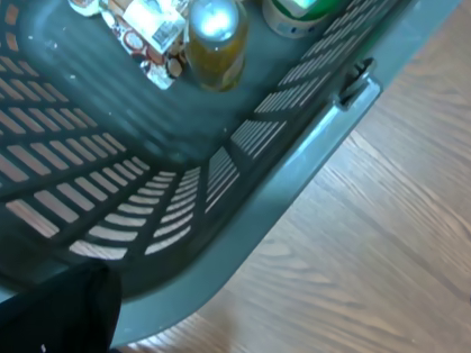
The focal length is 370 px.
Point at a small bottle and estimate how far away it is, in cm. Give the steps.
Position in the image: (216, 33)
Edge pixels: (187, 38), (245, 43)
Apparent size = √((245 - 187)² + (43 - 38)²) = 58 px
True size ≈ 3.8 cm
Depth = focal length × true size / apparent size = 370 × 3.8 / 58 = 24.2 cm
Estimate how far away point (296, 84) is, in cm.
27.9
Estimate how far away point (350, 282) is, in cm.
44.7
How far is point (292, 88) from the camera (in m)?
0.280
